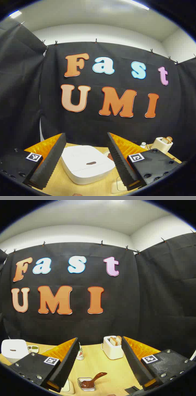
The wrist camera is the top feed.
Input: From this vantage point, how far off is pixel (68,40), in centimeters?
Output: 88.1cm.
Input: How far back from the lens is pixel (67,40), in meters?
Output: 0.880m.
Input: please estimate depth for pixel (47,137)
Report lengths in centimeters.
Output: 83.5cm.
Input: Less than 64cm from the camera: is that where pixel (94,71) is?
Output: No.
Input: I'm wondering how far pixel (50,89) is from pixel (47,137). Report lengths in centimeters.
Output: 68.0cm.
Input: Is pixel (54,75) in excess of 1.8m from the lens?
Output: No.
